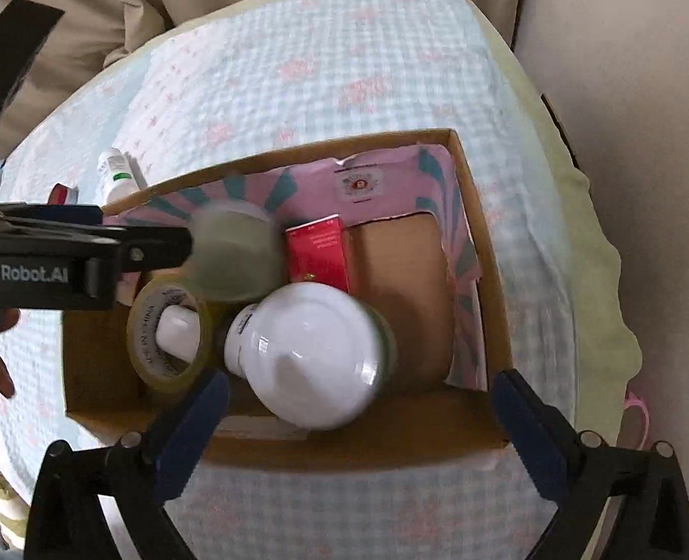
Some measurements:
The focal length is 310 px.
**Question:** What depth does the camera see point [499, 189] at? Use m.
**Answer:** Approximately 0.248 m.

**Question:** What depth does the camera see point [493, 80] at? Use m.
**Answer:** Approximately 0.279 m.

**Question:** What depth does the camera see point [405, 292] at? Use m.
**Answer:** Approximately 0.241 m.

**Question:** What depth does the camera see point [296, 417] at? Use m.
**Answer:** Approximately 0.144 m.

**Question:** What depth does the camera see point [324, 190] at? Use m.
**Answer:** Approximately 0.207 m.

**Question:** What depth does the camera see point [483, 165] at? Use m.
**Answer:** Approximately 0.256 m.

